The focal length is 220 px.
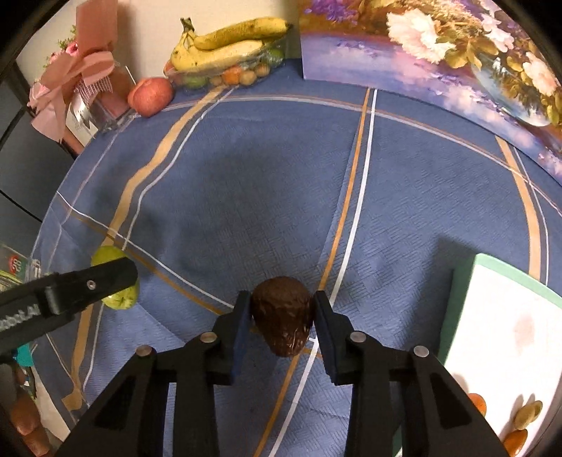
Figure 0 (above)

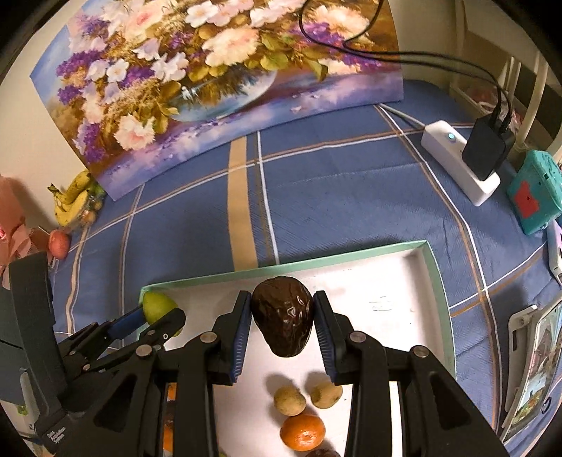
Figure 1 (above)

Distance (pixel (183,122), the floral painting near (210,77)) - 0.08 m.
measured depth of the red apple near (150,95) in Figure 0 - 0.25 m.
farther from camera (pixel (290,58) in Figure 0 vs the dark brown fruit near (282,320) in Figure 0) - Pixel (290,58) in Figure 0.
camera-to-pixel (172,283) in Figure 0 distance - 0.15 m.
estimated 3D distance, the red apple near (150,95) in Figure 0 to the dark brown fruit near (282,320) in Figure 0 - 0.38 m.
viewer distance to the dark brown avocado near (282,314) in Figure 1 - 0.10 m.
